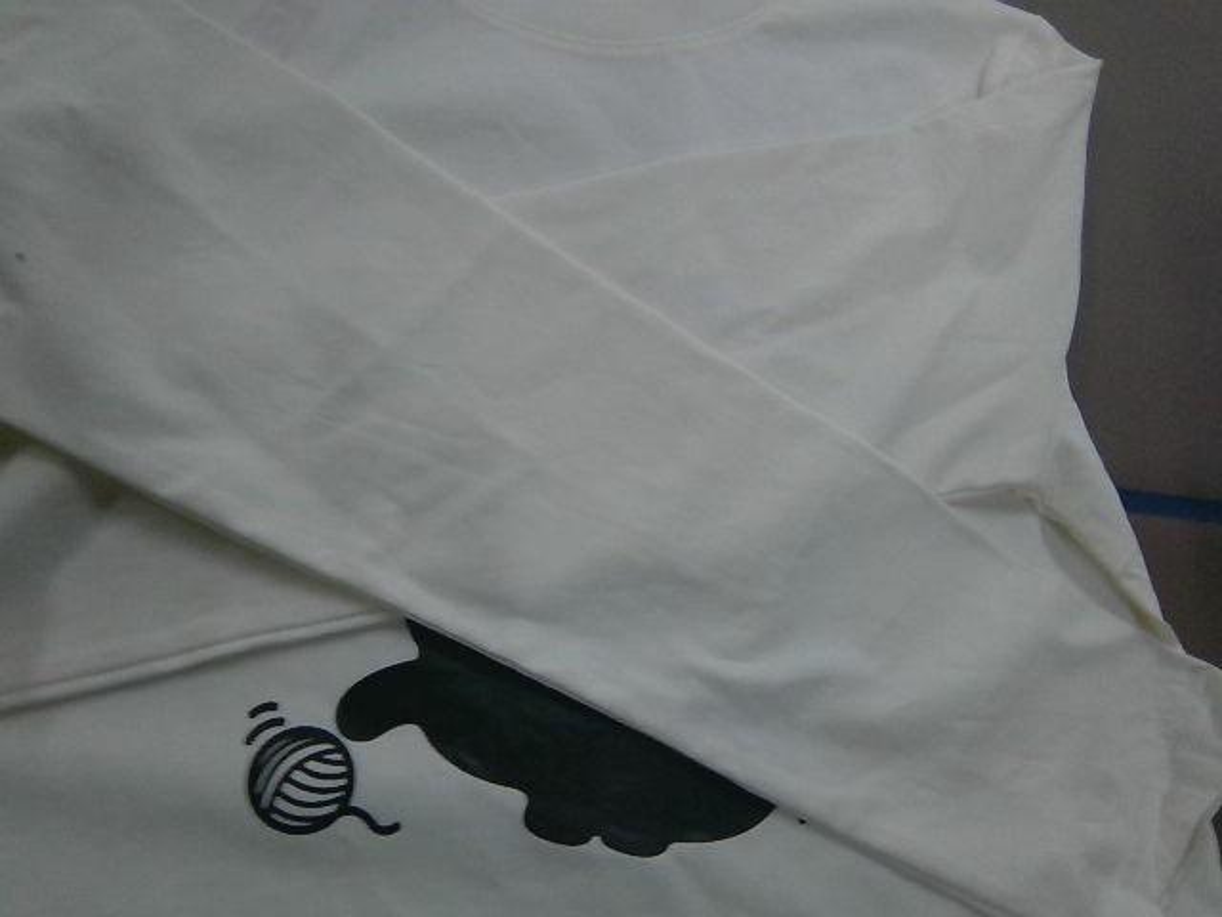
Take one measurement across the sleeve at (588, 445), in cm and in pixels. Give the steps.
Actual size ~ 13.4 cm
Opposite edges: (482, 648), (658, 313)
Apparent size = sqrt((658 - 482)**2 + (648 - 313)**2) = 378 px
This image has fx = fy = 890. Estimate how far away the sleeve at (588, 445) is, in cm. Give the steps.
Depth = focal length * actual size / apparent size = 890 * 13.4 / 378 = 31.6 cm
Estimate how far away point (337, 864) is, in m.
0.262
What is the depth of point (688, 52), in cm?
36.1
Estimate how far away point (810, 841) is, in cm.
29.4
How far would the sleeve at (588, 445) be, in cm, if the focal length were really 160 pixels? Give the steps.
Depth = focal length * actual size / apparent size = 160 * 13.4 / 378 = 5.7 cm
